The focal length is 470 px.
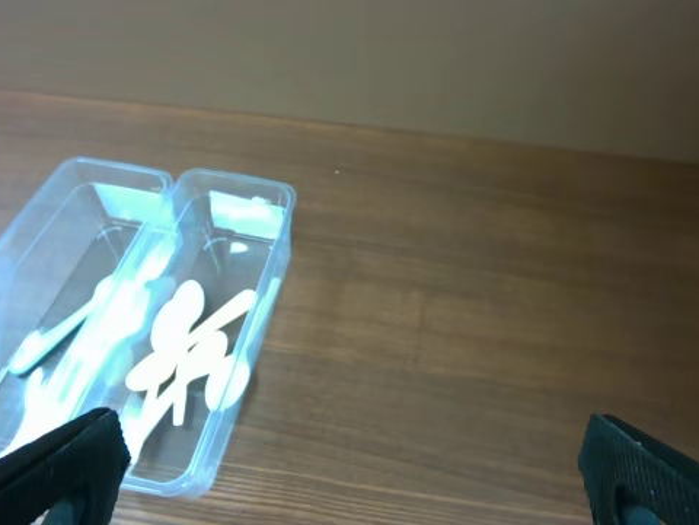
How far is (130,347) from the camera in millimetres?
495

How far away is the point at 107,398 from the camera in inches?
18.33

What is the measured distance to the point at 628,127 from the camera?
2.186 ft

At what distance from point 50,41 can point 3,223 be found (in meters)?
0.276

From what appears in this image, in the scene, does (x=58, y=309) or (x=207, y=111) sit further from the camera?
(x=207, y=111)

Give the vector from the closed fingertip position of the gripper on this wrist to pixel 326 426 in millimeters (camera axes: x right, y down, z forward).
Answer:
(-22, 125, 366)

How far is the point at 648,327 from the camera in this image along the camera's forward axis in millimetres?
540

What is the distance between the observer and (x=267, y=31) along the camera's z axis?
61.4cm

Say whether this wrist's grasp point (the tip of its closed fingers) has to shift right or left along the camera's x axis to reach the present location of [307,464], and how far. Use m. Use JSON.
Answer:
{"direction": "left", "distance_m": 0.039}

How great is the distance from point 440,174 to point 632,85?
0.271 m

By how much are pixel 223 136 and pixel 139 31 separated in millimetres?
172

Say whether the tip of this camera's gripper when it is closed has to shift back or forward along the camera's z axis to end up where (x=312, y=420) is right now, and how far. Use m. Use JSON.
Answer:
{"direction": "forward", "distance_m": 0.369}

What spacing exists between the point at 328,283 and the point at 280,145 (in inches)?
9.84

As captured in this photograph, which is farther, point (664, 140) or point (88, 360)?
point (664, 140)

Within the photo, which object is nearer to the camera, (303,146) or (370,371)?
(370,371)

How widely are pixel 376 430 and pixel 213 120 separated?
514 millimetres

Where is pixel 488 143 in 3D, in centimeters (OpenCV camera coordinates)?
(21.1, -18.0, 71.3)

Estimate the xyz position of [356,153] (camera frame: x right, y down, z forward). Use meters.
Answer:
(0.010, -0.158, 0.688)

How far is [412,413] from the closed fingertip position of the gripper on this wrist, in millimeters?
400

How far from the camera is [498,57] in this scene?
603mm

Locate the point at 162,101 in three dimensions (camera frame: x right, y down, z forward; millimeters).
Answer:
(-289, -249, 729)

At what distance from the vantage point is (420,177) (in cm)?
66.5

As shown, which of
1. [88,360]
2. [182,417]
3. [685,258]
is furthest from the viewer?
[685,258]

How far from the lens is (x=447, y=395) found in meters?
0.484

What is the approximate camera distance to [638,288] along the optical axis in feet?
1.876

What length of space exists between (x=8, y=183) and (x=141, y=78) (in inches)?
9.23

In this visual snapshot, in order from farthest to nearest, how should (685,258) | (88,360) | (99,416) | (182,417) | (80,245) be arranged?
(685,258)
(80,245)
(88,360)
(182,417)
(99,416)
